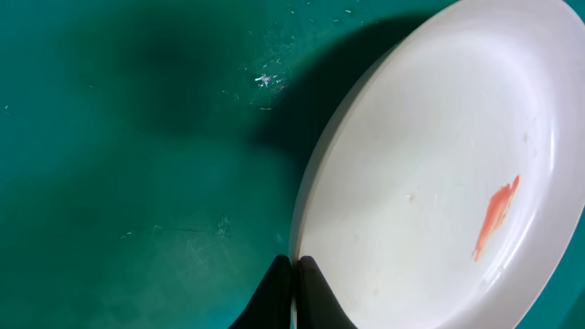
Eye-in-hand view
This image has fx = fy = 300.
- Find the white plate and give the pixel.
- (430, 183)
